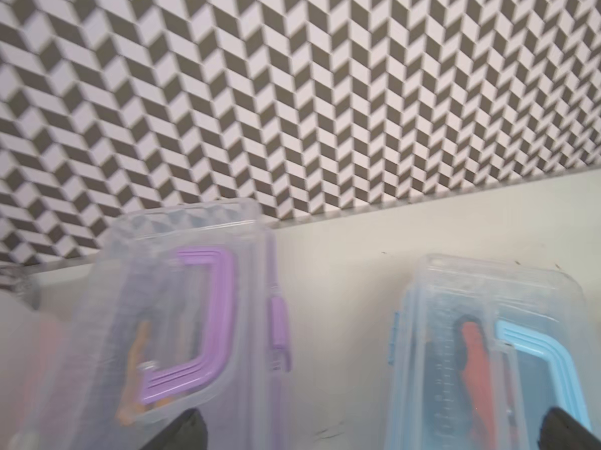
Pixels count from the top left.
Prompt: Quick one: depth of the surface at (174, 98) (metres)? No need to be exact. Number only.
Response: 0.43

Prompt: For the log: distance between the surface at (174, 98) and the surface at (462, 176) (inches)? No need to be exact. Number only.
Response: 19

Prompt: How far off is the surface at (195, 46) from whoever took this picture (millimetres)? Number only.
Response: 395

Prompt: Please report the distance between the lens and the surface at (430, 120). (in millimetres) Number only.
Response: 503

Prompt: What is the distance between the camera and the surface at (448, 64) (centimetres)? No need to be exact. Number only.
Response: 45

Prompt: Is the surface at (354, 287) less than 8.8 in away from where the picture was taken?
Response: nope

